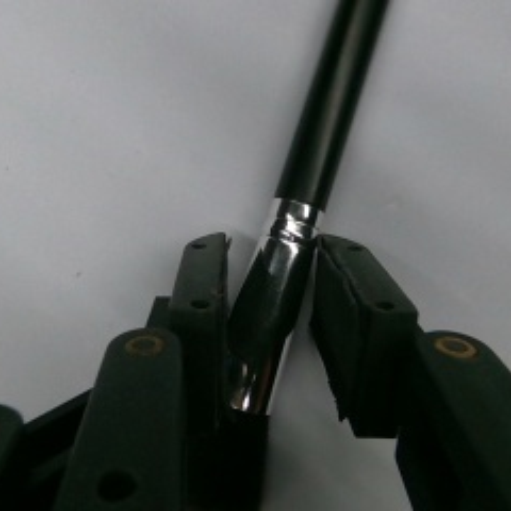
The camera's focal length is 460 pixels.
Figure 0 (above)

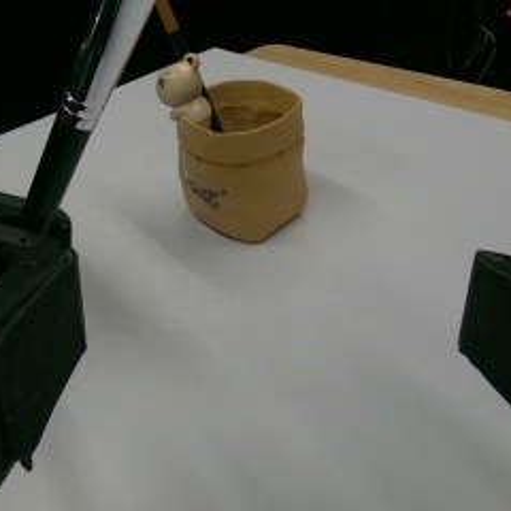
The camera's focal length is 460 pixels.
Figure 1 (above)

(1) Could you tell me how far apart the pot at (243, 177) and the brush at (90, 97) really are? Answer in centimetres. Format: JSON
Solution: {"value_cm": 13.5}
